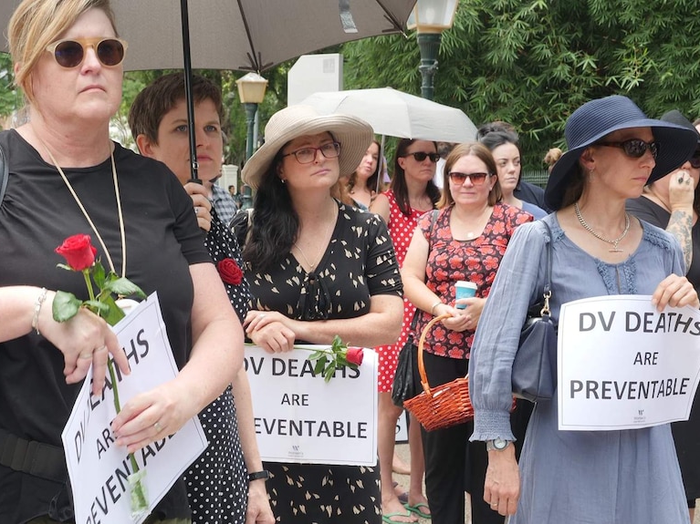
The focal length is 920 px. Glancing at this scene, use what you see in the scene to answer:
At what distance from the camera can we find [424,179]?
6785 mm

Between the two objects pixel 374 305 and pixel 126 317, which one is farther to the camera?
pixel 374 305

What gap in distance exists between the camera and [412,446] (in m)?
6.28

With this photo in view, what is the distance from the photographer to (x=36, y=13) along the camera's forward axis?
213 cm

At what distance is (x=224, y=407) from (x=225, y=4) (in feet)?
5.60

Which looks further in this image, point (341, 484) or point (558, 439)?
point (341, 484)

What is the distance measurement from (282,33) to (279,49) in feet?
0.28

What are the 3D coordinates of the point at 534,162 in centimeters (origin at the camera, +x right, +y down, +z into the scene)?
(332, -179, 1659)

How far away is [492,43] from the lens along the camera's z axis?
16254mm

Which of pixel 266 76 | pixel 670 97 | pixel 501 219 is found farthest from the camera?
pixel 266 76

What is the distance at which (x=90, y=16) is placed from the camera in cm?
220

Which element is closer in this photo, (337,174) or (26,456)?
(26,456)

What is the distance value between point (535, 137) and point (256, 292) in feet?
42.0

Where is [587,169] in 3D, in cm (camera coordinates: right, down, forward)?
(86, -34, 335)

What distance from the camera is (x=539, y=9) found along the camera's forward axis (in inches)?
633

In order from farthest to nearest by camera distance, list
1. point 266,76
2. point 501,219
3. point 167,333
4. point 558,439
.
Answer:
point 266,76 > point 501,219 > point 558,439 > point 167,333

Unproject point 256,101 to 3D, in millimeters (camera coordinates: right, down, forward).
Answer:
(-2007, -3463, 19772)

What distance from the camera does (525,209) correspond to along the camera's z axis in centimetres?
610

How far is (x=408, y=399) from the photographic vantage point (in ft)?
16.4

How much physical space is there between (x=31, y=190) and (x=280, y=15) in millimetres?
1796

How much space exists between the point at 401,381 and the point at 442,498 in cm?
68

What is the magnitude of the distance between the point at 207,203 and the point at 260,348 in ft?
3.50

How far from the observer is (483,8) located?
16.3m
